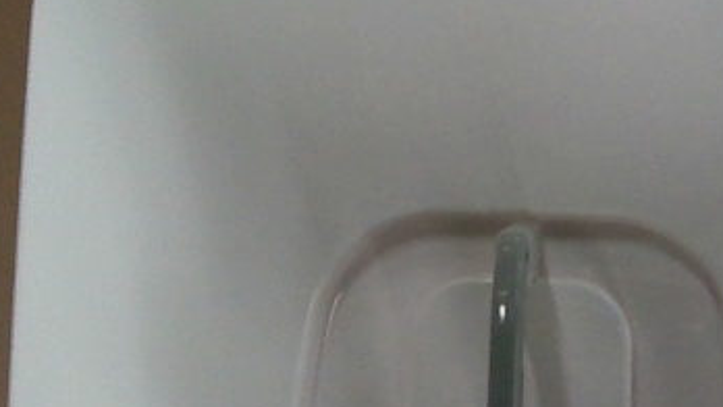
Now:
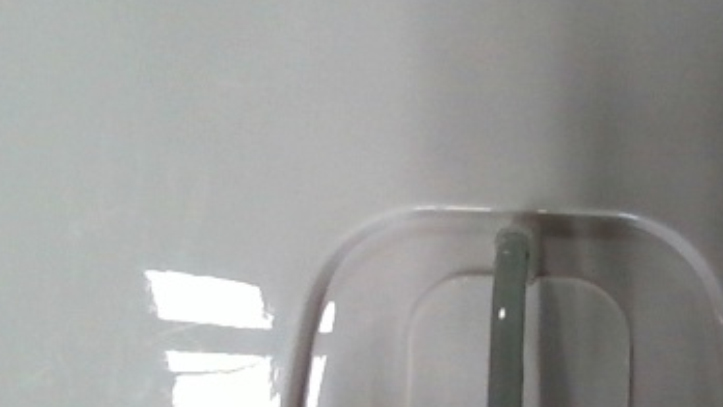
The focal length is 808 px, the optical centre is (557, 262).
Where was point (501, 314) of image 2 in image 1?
moved
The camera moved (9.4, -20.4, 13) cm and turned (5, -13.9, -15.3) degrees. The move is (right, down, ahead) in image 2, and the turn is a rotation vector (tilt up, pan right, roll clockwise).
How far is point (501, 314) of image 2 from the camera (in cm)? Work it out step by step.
In image 1: it moved, so can't triangulate
Depth: about 19.0 cm
